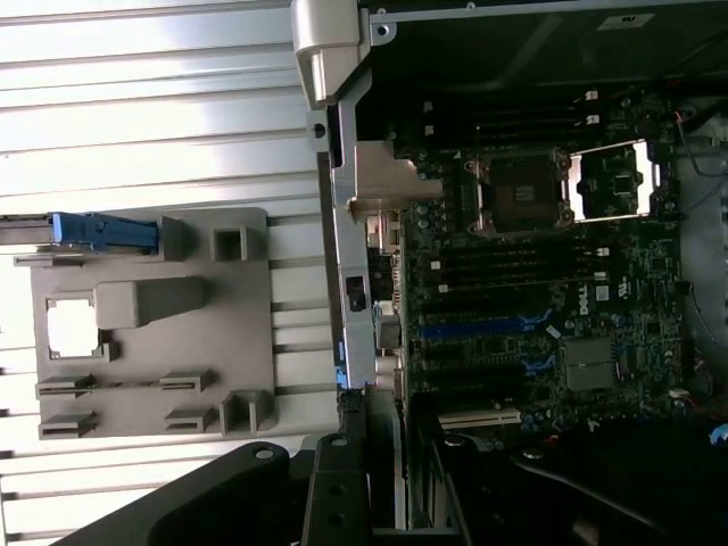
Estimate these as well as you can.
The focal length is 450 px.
- the open processor socket at x=522, y=188 distance from viewpoint: 39.7 centimeters
- pixel x=662, y=396 distance from viewpoint: 40.9 centimeters
- pixel x=700, y=165 distance from viewpoint: 41.5 centimeters
- pixel x=529, y=61 distance from viewpoint: 34.2 centimeters
- pixel x=669, y=134 distance from viewpoint: 40.0 centimeters
- pixel x=69, y=80 distance from viewpoint: 40.9 centimeters
- farther object (pixel x=266, y=468 | pixel x=720, y=160): pixel x=720, y=160
